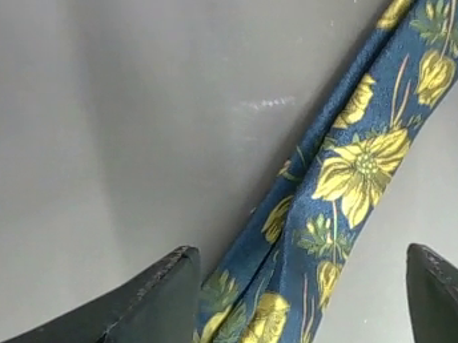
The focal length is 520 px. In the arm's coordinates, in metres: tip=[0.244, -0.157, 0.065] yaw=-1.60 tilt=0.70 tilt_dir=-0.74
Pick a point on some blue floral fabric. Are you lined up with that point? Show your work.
Blue floral fabric: pixel (266, 295)
Going straight down, the gripper lands at: (232, 196)
Gap right in the picture ≈ 0.001 m
Gap up in the picture ≈ -0.029 m
Picture right, in the arm's axes = (cos(yaw), sin(yaw)) = (cos(-1.60), sin(-1.60)) = (-0.029, -1.000)
Picture up, in the arm's axes = (-sin(yaw), cos(yaw)) = (1.000, -0.029)
Move = gap right * picture right + gap up * picture up = 0.001 * (-0.029, -1.000) + (-0.029) * (1.000, -0.029) = (-0.029, 0.000) m
New position = tip + move = (0.244, -0.157) + (-0.029, 0.000) = (0.215, -0.157) m
Distance to move = sqrt((-0.029)^2 + 0.000^2) = 0.029 m
Lined up (within 0.02 m)? 0.029 >= 0.02, so no
